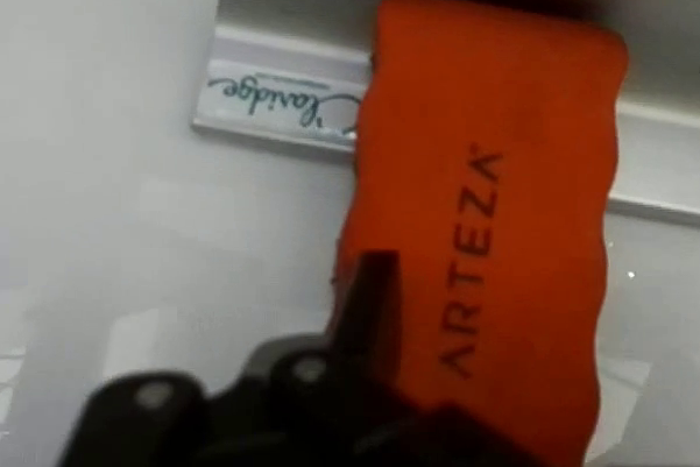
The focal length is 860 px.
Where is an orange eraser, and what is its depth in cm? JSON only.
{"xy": [485, 161], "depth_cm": 16.8}
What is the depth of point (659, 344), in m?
0.207
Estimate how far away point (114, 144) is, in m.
0.197
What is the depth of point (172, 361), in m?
0.186
